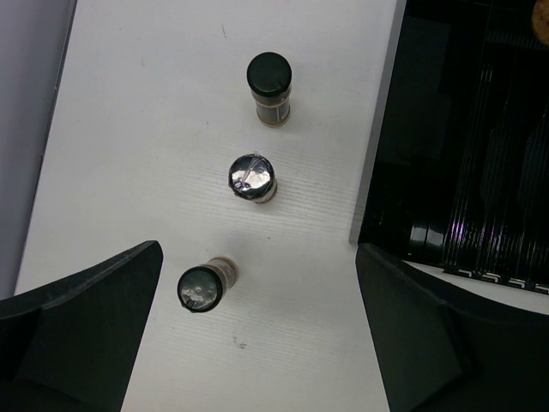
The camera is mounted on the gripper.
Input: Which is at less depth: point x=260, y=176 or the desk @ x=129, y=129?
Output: point x=260, y=176
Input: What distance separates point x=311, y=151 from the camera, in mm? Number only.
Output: 400
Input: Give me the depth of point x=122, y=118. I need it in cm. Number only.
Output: 41
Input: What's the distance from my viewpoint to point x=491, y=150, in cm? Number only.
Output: 38
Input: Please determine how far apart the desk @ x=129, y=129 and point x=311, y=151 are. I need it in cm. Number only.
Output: 22
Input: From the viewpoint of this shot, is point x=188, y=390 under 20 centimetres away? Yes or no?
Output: no
